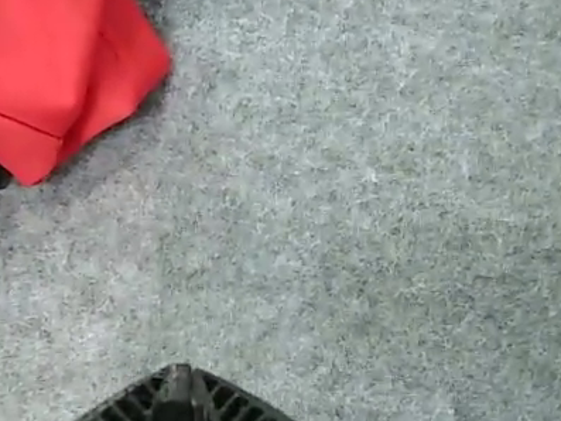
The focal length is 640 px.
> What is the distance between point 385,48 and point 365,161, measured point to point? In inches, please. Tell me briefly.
Straight line: 1.4 in.
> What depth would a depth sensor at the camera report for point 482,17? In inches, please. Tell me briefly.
Its depth is about 8.4 in.
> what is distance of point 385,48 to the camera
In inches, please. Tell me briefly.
Depth: 8.3 in.
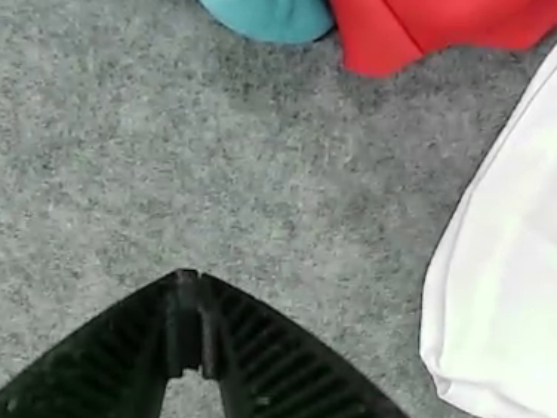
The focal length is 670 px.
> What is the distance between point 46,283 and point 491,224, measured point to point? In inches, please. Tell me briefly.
Straight line: 4.9 in.
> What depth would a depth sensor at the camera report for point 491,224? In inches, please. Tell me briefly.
Its depth is about 7.2 in.
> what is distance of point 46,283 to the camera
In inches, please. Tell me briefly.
Depth: 7.5 in.
